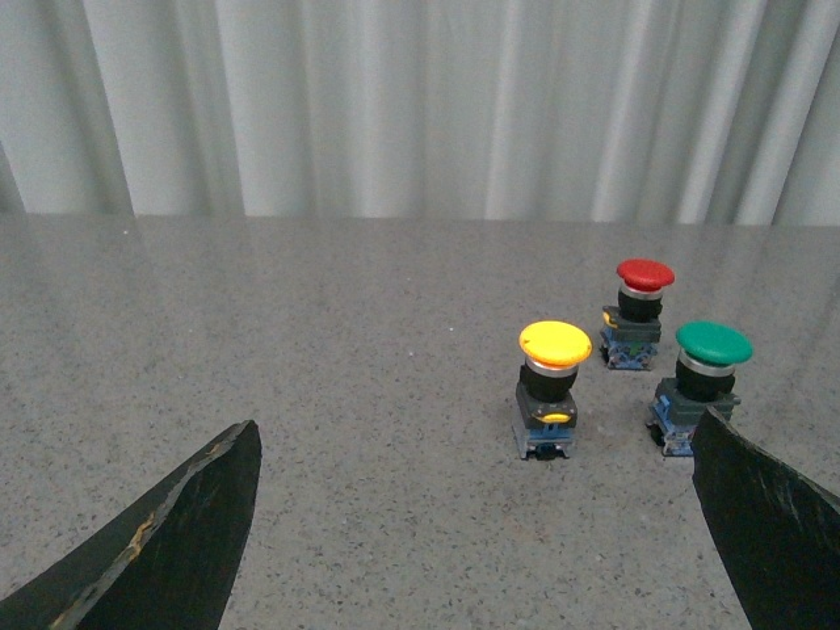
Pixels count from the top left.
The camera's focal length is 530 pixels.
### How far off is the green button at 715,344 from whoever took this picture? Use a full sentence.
The green button at 715,344 appears at a camera distance of 0.278 meters.

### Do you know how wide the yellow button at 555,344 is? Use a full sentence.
The estimated width of the yellow button at 555,344 is 0.038 meters.

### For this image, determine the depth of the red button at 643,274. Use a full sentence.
From the viewpoint of this photo, the red button at 643,274 is 0.353 meters away.

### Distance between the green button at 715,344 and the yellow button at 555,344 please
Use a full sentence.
The yellow button at 555,344 lies at a distance from the green button at 715,344 of about 0.087 meters.

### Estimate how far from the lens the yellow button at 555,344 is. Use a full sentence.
The depth of the yellow button at 555,344 is 0.276 meters.

